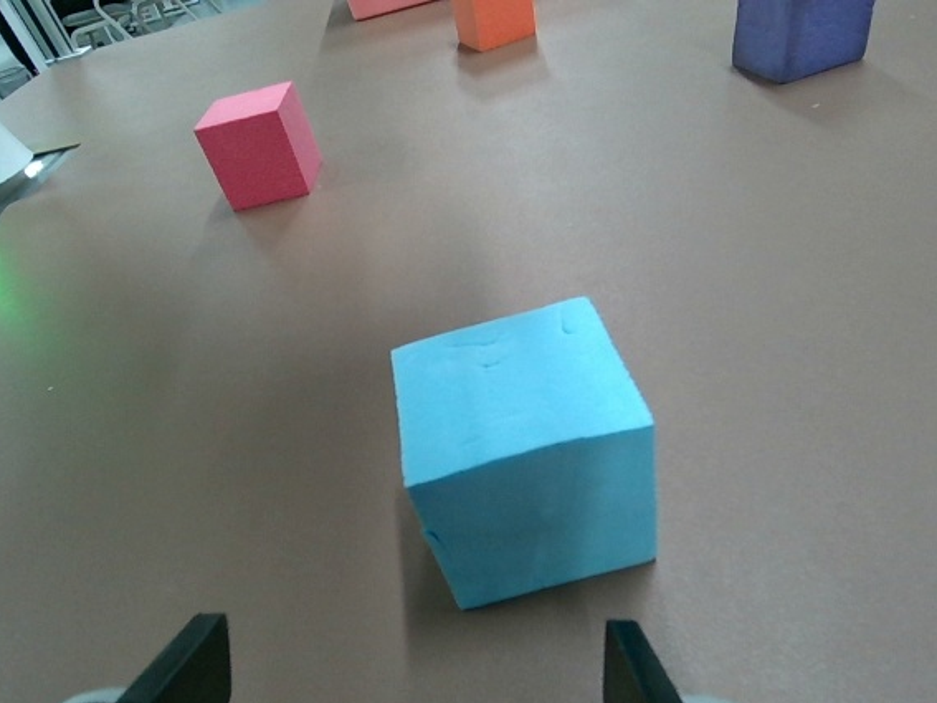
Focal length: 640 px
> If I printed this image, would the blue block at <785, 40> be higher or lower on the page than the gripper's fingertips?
higher
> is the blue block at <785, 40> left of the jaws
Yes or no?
no
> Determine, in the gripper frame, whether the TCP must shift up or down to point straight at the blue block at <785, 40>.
up
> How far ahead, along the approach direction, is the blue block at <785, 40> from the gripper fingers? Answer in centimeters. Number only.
27.0
